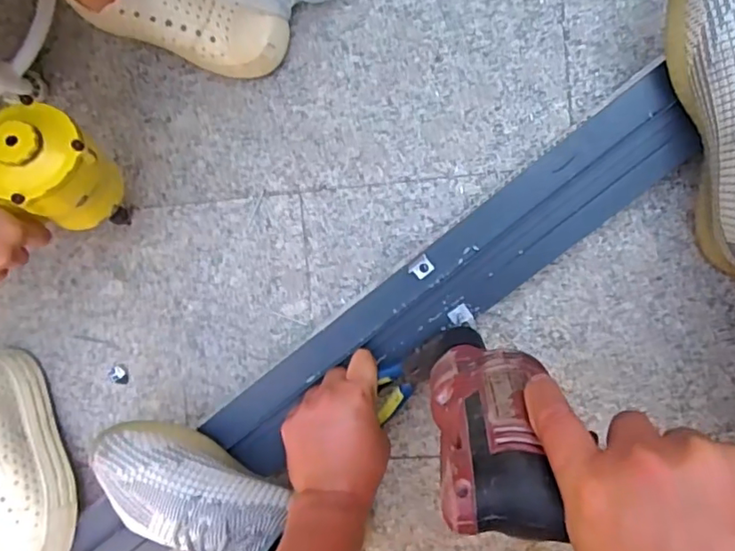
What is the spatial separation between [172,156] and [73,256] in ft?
0.562

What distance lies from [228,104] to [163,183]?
0.391ft

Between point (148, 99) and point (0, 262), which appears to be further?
point (148, 99)

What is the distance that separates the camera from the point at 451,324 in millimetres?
578

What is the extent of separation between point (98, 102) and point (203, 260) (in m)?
0.229

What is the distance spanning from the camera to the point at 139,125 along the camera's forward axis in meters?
0.703

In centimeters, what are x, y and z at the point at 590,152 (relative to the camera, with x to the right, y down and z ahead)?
(21.0, -11.6, 52.8)

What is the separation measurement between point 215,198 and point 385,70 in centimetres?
24.1

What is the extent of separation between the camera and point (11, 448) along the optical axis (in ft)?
2.175

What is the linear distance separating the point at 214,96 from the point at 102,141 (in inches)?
5.79

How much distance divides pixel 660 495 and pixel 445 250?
1.147 feet

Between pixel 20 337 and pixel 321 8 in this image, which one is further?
pixel 20 337

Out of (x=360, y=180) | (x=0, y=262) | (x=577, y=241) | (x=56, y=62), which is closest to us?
(x=0, y=262)

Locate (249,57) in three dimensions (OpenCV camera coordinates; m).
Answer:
(-0.122, -0.229, 0.620)

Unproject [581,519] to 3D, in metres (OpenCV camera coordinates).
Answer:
(0.099, 0.112, 0.261)

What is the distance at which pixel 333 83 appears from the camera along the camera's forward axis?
0.643 meters

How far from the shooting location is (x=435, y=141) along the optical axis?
0.618m

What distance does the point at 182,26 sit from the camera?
611 millimetres

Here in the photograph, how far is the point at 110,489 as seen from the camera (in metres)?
0.588

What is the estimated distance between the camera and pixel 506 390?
0.359 metres

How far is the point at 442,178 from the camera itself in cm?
61.8

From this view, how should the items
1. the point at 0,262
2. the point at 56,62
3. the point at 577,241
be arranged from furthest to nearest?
the point at 56,62
the point at 577,241
the point at 0,262

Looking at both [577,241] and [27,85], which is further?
[27,85]
